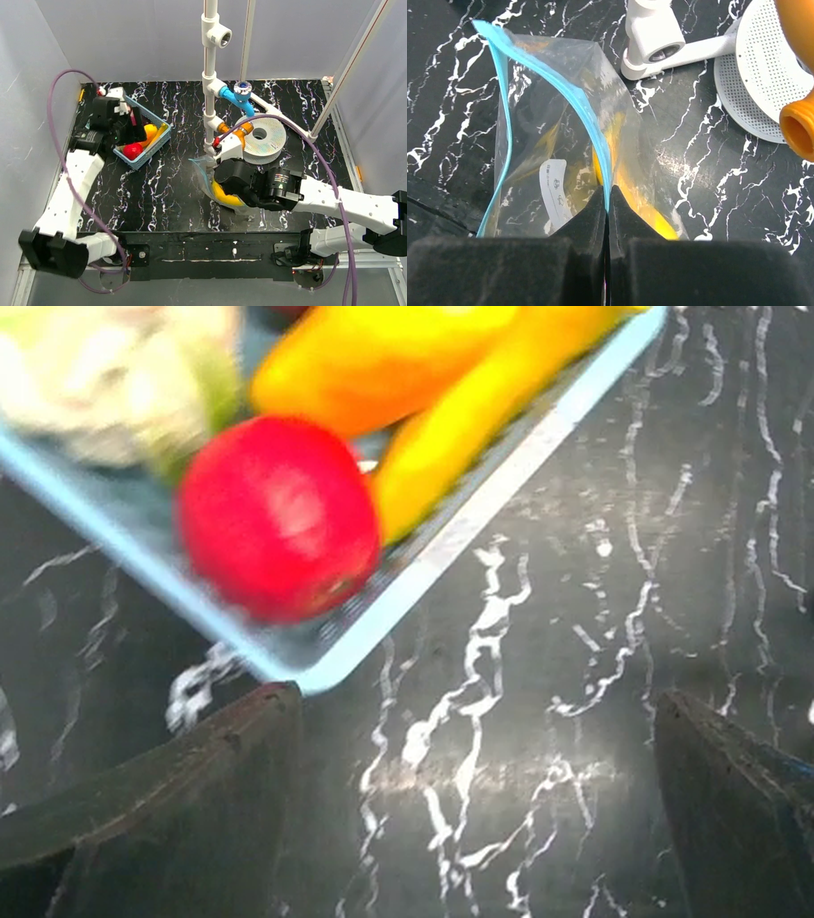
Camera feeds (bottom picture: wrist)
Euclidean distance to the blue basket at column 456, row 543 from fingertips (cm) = 14
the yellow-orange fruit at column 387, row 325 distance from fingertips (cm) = 18
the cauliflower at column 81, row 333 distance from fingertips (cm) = 20
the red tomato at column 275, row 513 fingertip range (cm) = 15
